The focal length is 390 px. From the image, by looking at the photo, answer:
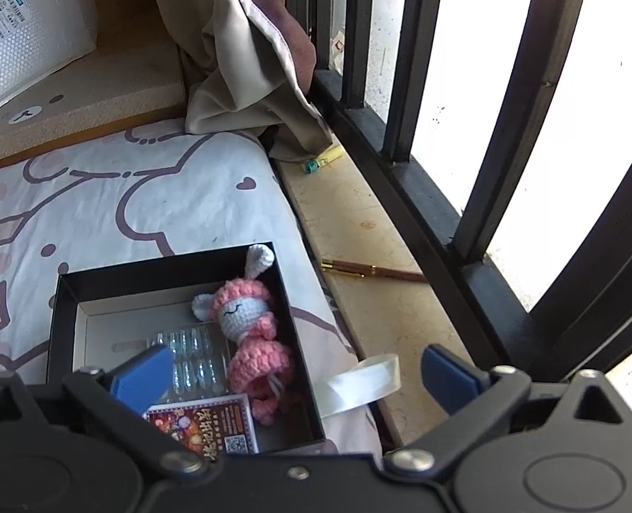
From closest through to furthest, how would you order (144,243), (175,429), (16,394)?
(16,394)
(175,429)
(144,243)

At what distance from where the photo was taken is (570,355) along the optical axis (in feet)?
0.80

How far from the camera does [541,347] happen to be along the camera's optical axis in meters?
0.28

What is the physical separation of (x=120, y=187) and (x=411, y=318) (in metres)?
0.38

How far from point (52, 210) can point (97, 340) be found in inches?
8.85

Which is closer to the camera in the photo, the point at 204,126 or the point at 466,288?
the point at 466,288

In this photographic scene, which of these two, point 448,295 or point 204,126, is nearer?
point 448,295

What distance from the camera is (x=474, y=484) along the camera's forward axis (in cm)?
4.8

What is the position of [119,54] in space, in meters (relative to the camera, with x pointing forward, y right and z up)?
(0.598, -0.363, 0.376)

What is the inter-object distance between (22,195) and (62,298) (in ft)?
0.94

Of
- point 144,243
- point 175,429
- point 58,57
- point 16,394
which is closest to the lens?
point 16,394

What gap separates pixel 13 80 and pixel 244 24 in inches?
19.97

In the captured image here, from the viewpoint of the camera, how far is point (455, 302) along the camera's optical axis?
1.076 feet

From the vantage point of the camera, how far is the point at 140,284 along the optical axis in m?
0.33

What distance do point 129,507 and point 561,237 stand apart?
0.32 metres

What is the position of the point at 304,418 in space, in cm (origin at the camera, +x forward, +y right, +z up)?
(28.3, -0.8, -12.4)

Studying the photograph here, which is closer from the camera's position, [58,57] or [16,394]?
[16,394]

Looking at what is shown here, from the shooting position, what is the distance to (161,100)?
526 mm

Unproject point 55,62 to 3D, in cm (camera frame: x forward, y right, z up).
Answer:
(55.0, -48.2, 36.2)

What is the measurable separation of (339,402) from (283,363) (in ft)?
0.22

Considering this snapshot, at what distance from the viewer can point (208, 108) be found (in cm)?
48.2

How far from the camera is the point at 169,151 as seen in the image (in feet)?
1.63

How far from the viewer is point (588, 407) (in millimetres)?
69
